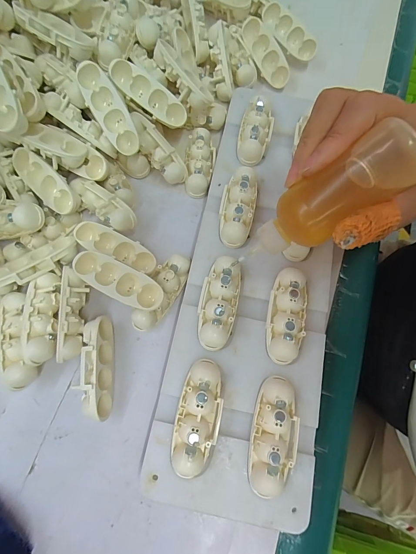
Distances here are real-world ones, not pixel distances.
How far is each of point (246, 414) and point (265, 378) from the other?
0.97 inches

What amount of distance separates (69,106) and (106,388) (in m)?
0.208

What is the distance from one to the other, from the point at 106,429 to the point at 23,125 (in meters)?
0.208

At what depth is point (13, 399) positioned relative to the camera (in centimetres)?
20.3

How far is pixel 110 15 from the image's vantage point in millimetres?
240

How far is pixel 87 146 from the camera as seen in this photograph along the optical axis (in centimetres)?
22.5

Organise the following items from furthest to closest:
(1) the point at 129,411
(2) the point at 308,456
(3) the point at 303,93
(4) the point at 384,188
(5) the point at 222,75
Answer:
(3) the point at 303,93
(5) the point at 222,75
(1) the point at 129,411
(2) the point at 308,456
(4) the point at 384,188

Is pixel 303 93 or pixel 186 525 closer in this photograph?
pixel 186 525

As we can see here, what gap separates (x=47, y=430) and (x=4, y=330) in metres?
0.070

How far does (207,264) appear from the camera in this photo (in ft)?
0.719

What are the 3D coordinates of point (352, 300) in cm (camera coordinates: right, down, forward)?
(11.1, 1.8, 23.5)

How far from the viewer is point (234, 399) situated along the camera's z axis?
190mm

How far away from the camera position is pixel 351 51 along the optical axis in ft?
1.056

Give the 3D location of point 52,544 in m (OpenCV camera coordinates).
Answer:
(-0.092, 0.158, 0.180)

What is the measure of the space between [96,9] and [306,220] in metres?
0.249

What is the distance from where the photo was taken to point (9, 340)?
0.196m

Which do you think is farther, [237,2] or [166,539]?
[237,2]

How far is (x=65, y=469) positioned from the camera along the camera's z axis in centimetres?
19.2

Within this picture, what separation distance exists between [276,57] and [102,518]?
0.382 meters

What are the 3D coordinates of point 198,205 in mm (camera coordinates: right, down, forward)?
(-8, -59, 253)

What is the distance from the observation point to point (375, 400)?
312 mm

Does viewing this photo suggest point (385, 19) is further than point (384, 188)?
Yes

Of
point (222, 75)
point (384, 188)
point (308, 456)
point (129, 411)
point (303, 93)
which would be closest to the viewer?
point (384, 188)
